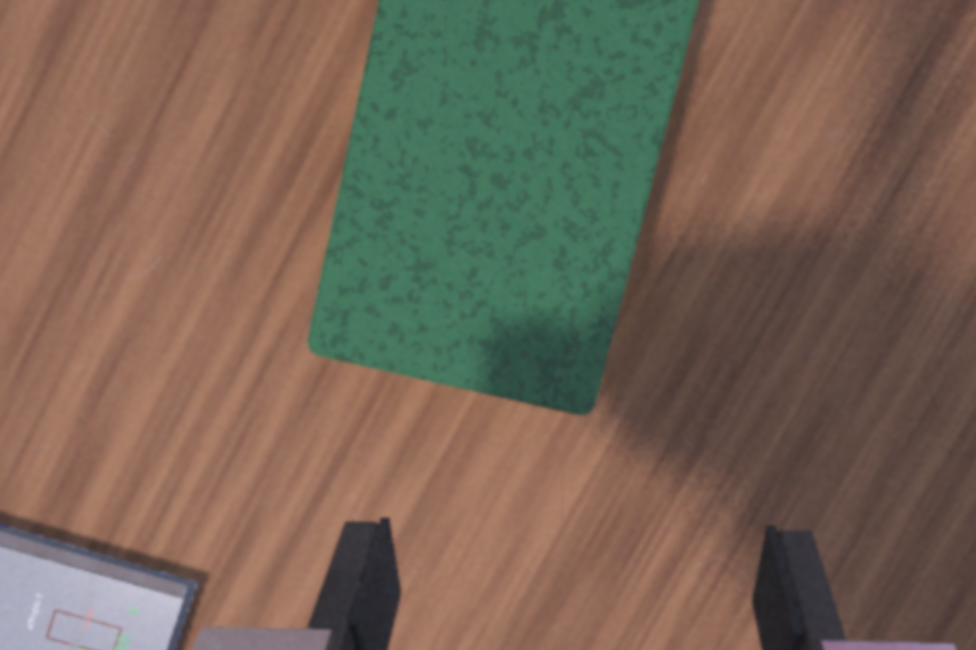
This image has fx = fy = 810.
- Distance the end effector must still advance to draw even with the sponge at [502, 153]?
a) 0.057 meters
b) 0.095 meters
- b
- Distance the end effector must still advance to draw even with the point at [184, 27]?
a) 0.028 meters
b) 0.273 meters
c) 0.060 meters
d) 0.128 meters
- d
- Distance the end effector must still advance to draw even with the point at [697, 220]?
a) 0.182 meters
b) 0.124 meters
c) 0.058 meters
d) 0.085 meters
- b
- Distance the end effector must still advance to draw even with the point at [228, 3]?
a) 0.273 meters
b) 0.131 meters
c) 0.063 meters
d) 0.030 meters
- b
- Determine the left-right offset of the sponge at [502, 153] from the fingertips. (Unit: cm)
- left 1.8 centimeters
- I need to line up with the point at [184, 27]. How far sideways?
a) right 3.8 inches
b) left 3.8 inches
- b
